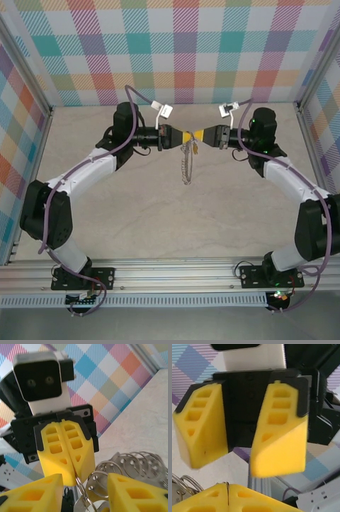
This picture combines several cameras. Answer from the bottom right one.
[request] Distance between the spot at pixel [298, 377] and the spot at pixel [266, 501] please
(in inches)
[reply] 3.5 inches
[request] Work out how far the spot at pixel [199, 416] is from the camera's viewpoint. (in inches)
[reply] 4.8 inches
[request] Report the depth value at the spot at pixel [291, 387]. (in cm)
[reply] 12.9 centimeters
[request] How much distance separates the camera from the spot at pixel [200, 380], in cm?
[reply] 65.3 centimeters
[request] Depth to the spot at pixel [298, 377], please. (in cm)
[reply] 13.7 centimeters
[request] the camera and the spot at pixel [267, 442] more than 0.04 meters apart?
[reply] Yes
